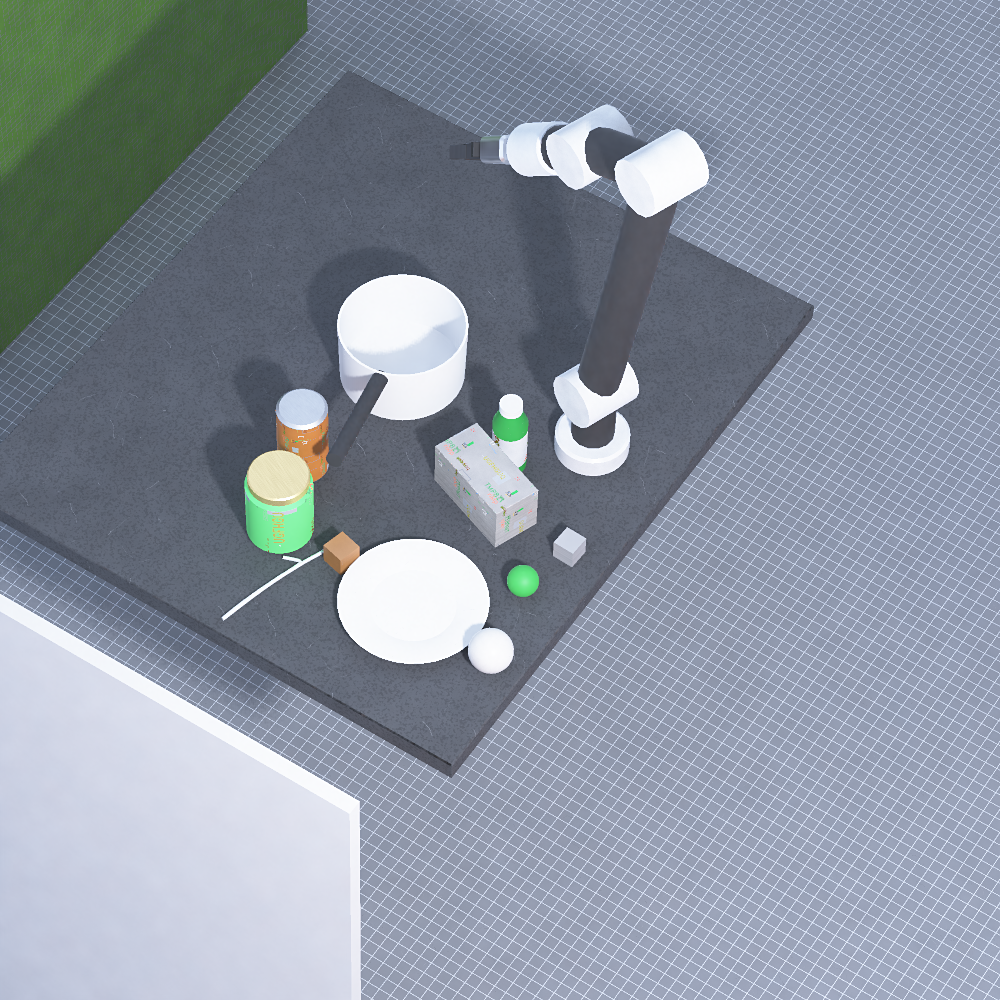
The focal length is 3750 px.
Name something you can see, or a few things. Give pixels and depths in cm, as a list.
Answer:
- box (486, 484): 472.8 cm
- jar (279, 502): 465.6 cm

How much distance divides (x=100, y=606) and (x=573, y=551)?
47.89 inches

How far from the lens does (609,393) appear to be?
471.9cm

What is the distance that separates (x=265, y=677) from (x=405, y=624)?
997mm

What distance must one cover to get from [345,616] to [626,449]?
17.33 inches

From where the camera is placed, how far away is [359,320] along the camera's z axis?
493.0 cm

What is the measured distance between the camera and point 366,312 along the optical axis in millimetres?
4930

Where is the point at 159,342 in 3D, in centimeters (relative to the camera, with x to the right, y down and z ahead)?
(-44.9, -20.8, 494.3)

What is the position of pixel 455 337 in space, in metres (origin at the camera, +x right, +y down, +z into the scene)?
(-0.059, -0.214, 4.933)

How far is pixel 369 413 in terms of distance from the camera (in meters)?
4.760

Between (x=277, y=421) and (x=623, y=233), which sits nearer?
(x=623, y=233)

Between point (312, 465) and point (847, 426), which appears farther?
point (847, 426)

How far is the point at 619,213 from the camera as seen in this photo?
5.097 m

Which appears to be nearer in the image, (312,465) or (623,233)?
(623,233)

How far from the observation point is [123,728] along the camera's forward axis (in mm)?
4456

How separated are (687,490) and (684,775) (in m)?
0.527

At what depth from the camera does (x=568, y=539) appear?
473.4 centimetres

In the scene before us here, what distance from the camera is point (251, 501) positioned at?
4.675 metres
